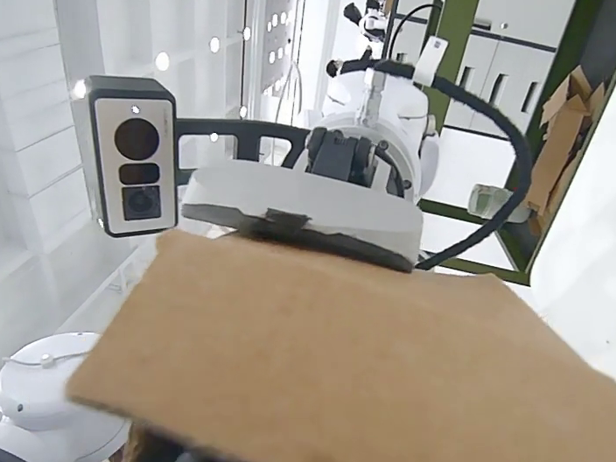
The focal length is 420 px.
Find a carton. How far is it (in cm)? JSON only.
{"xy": [575, 105], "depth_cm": 83.1}
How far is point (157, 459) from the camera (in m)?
0.08
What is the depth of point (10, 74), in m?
3.51
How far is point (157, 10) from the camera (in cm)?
465.8
